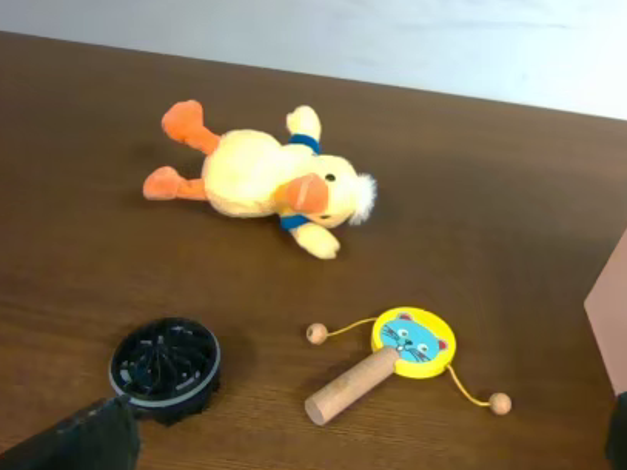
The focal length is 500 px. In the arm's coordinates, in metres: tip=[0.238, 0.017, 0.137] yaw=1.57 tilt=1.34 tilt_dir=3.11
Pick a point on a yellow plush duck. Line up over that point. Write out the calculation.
Yellow plush duck: at (267, 179)
Where the gripper would land: below the image
Gap right in the image ≈ -0.060 m
Gap up in the image ≈ 0.235 m
Image right, in the arm's axes = (cos(yaw), sin(yaw)) = (cos(1.57), sin(1.57)) = (0.001, 1.000)
Image up, in the arm's axes = (-sin(yaw), cos(yaw)) = (-1.000, 0.001)
Move = gap right · image right + gap up · image up = -0.060 · (0.001, 1.000) + 0.235 · (-1.000, 0.001) = (-0.235, -0.060) m
Goal = tip + move = (0.238, 0.017) + (-0.235, -0.060) = (0.003, -0.043) m
Distance to move = √((-0.235)² + (-0.060)²) = 0.243 m
Lined up before moving (within 0.02 m)? 0.243 ≥ 0.02, so no
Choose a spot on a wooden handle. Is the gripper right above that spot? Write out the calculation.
Wooden handle: at (341, 392)
Where the gripper would land: below the image
Gap right in the image ≈ 0.000 m
Gap up in the image ≈ 0.093 m
Image right, in the arm's axes = (cos(yaw), sin(yaw)) = (cos(1.57), sin(1.57)) = (0.001, 1.000)
Image up, in the arm's axes = (-sin(yaw), cos(yaw)) = (-1.000, 0.001)
Move = gap right · image right + gap up · image up = 0.000 · (0.001, 1.000) + 0.093 · (-1.000, 0.001) = (-0.093, 0.000) m
Goal = tip + move = (0.238, 0.017) + (-0.093, 0.000) = (0.145, 0.017) m
Distance to move = √((-0.093)² + 0.000²) = 0.093 m
Lined up (within 0.02 m)? 0.093 ≥ 0.02, so no
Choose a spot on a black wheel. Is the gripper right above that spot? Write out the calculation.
Black wheel: at (164, 372)
Where the gripper would land: below the image
Gap right in the image ≈ -0.086 m
Gap up in the image ≈ 0.093 m
Image right, in the arm's axes = (cos(yaw), sin(yaw)) = (cos(1.57), sin(1.57)) = (0.001, 1.000)
Image up, in the arm's axes = (-sin(yaw), cos(yaw)) = (-1.000, 0.001)
Move = gap right · image right + gap up · image up = -0.086 · (0.001, 1.000) + 0.093 · (-1.000, 0.001) = (-0.093, -0.086) m
Goal = tip + move = (0.238, 0.017) + (-0.093, -0.086) = (0.145, -0.069) m
Distance to move = √((-0.093)² + (-0.086)²) = 0.127 m
Lined up (within 0.02 m)? 0.127 ≥ 0.02, so no
